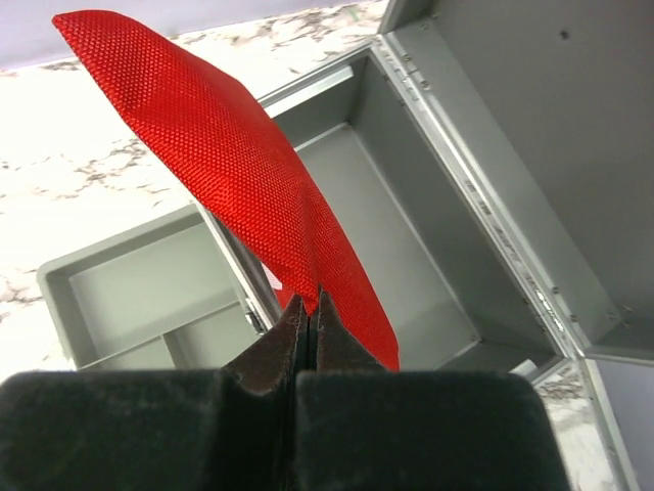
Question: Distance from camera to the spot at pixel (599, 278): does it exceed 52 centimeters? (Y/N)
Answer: N

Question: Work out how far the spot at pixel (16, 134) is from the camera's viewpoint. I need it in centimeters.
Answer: ~35.7 centimeters

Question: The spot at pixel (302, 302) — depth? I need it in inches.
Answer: ~5.1 inches

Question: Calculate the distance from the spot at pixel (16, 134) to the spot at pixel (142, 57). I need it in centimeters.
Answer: ~33.8 centimeters

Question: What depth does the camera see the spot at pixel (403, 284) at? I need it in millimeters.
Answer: ~369 millimeters

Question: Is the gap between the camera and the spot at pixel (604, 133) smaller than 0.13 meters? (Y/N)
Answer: N

